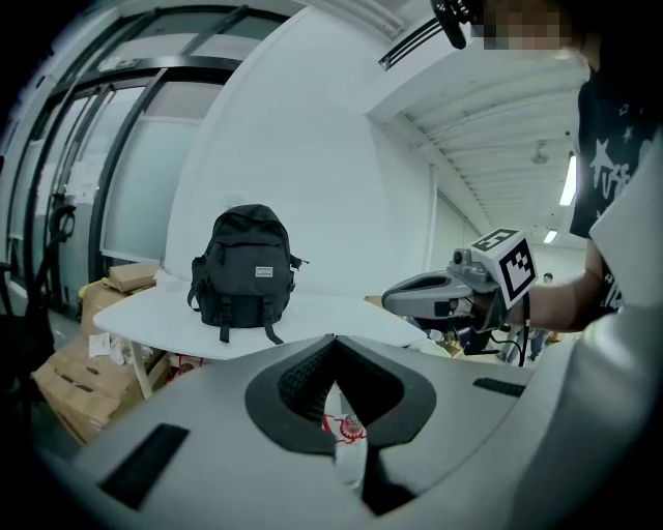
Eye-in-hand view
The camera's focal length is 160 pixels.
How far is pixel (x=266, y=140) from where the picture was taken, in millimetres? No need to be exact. I'd say 860 mm.
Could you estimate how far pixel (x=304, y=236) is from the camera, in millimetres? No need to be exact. About 1078 mm from the camera.
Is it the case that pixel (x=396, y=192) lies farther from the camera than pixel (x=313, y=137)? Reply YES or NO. YES
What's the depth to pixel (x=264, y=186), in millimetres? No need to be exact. Its depth is about 912 mm.
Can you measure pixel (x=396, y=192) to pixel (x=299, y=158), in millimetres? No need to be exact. 988 mm or so.
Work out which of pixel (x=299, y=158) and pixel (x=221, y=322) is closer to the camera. That would be pixel (x=221, y=322).
